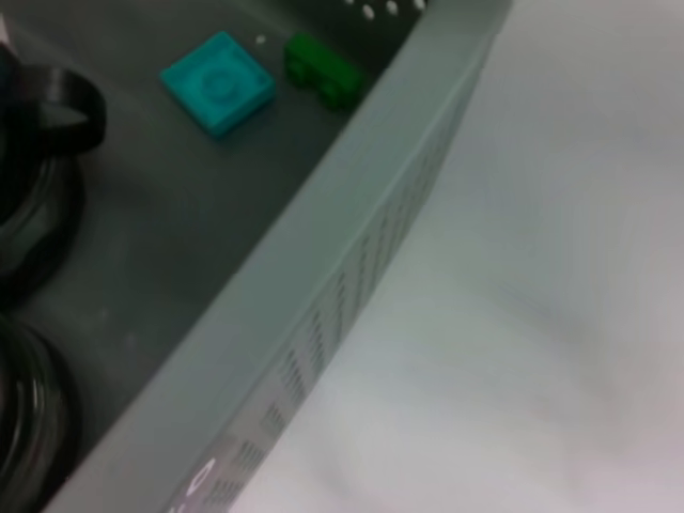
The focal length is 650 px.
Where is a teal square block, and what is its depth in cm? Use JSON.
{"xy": [219, 81], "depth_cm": 25.7}
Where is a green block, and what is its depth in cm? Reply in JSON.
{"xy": [322, 70], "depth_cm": 25.3}
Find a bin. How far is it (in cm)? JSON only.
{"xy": [353, 182], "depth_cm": 8.5}
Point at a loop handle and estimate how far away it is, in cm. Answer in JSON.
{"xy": [71, 107], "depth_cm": 16.8}
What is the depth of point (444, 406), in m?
0.228
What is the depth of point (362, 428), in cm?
22.6
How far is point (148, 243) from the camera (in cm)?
24.3
